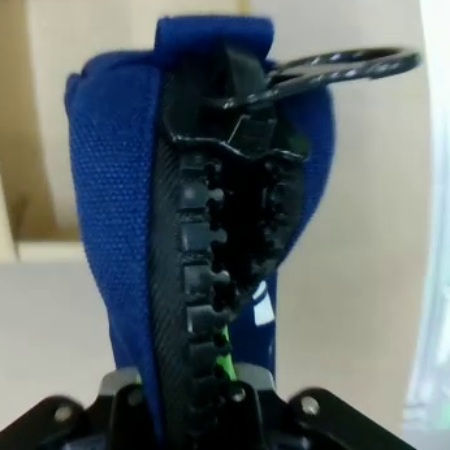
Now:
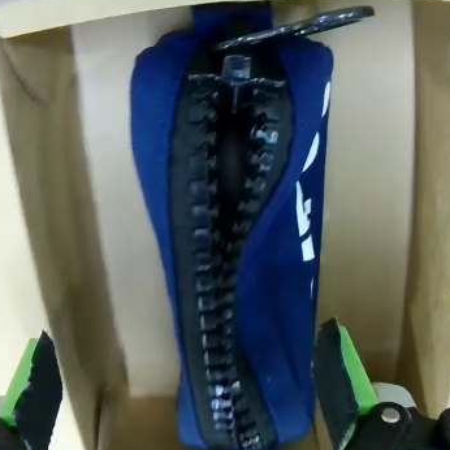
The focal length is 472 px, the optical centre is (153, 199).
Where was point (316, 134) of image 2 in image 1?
moved
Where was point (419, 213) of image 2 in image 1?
hidden
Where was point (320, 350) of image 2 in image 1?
on the gripper
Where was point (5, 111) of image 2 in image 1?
out of view
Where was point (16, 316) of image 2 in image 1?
out of view
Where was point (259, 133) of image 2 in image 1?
moved
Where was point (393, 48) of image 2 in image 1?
out of view
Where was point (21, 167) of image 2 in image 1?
out of view
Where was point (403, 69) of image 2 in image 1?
out of view
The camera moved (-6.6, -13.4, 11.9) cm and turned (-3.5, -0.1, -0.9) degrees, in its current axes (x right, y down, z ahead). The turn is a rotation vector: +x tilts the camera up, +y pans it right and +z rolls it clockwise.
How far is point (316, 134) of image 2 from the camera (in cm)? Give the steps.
Same point in image 1: it moved, so can't triangulate
Depth by eye ≈ 15.3 cm
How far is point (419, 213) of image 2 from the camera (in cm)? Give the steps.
Same point in image 1: hidden, so can't triangulate
Depth by eye ≈ 22.6 cm
